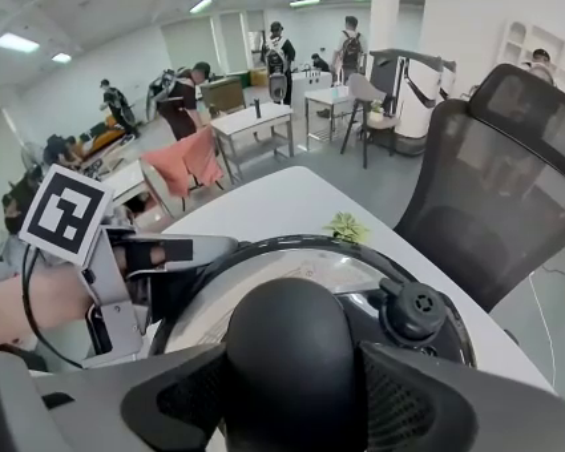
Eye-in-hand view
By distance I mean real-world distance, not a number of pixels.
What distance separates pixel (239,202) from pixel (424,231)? 59.1 cm
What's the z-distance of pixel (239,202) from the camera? 56.2 cm
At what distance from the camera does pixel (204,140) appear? 169.4 cm
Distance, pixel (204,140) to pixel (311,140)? 133.2 cm
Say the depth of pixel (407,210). 59.7 cm
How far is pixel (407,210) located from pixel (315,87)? 490.9 cm
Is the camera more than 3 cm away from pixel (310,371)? Yes
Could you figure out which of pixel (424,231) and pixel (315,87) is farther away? Pixel (315,87)
